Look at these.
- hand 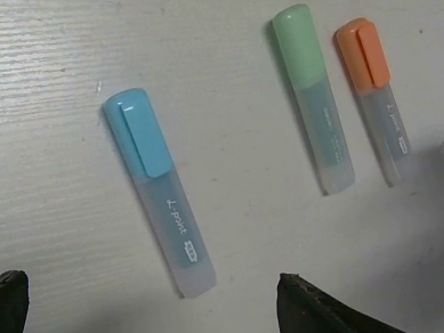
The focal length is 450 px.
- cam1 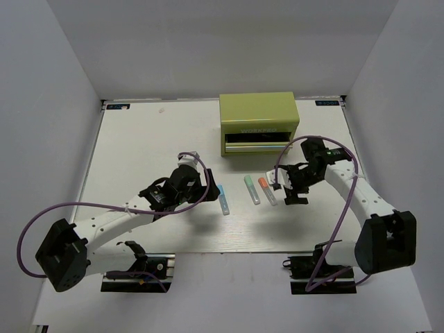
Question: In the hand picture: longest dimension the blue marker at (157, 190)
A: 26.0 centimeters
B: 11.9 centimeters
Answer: B

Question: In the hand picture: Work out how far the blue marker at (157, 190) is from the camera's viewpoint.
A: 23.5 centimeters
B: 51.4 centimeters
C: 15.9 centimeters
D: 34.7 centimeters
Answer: A

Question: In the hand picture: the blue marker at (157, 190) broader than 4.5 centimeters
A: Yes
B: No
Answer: B

